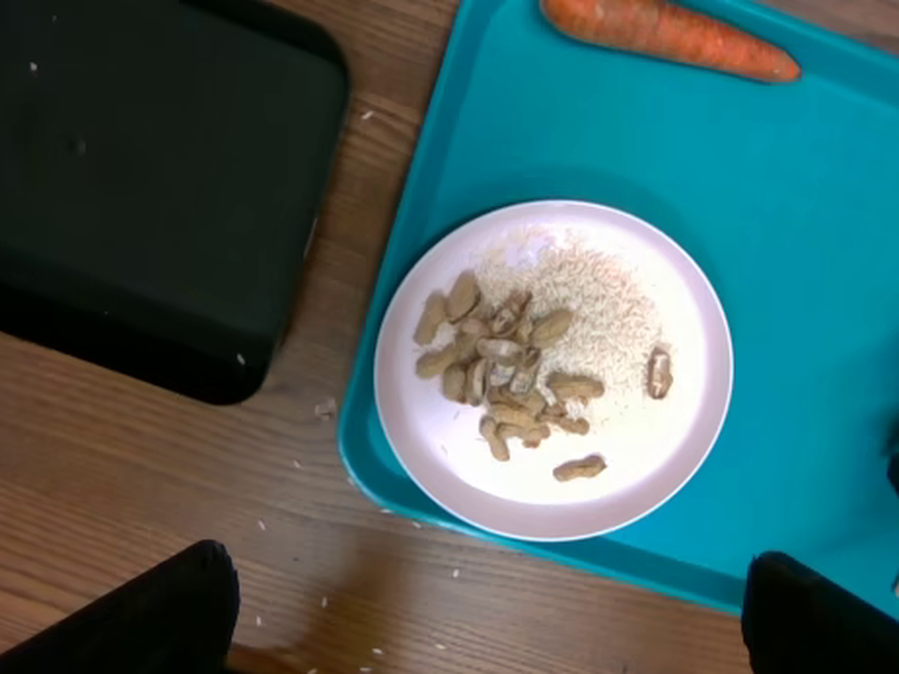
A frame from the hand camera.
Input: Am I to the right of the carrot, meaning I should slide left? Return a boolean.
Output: False
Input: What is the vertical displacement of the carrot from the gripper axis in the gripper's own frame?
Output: 7.8 centimetres up.
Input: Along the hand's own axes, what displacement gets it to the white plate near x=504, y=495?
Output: 0.7 centimetres right, 16.2 centimetres down, 22.0 centimetres forward.
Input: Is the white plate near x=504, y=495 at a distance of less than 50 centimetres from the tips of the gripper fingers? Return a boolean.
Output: True
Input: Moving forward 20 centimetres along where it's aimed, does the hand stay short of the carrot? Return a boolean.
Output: True
